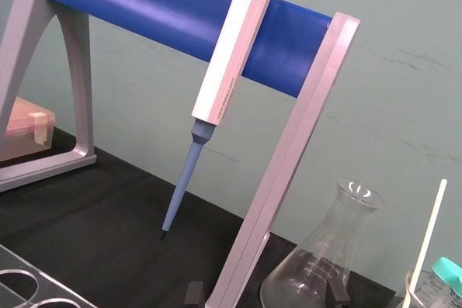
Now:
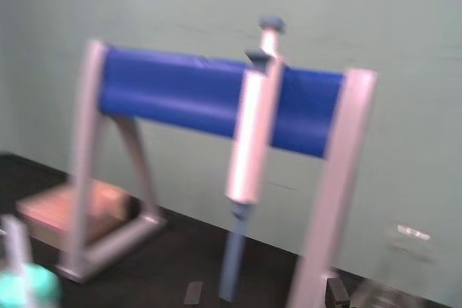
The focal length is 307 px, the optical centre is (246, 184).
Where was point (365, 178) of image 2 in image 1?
[306, 160]
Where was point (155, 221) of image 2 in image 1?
[83, 153]
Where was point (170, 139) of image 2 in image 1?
[112, 83]
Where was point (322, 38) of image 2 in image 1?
hidden
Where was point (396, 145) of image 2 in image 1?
[340, 133]
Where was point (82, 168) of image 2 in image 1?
[8, 60]
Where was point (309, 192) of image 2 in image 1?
[250, 166]
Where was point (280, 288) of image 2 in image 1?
[215, 241]
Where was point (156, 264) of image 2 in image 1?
[81, 197]
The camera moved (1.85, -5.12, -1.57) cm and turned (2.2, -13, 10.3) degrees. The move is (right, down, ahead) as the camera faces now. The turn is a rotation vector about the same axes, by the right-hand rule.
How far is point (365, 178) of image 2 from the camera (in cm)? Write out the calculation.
Same point in image 1: (306, 160)
Lens distortion: small
Without the rotation = (306, 160) rotated by (-2.2, 13, -10.3) degrees = (378, 153)
Disparity in y = 153 - 178 = -25 px
Pixels from centre = 153 - 184 = -31 px
Depth = (focal length · move down - pixels from centre · move ahead) / disparity = (307 · (-5.12) - (-31) · (-1.57)) / (-25) = (-1571.84 - 48.67) / (-25) = -1620.51 / (-25) = 64.8 cm
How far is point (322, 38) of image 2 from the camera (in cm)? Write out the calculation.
Same point in image 1: hidden, so can't triangulate
Estimated depth ≈ 58.0 cm
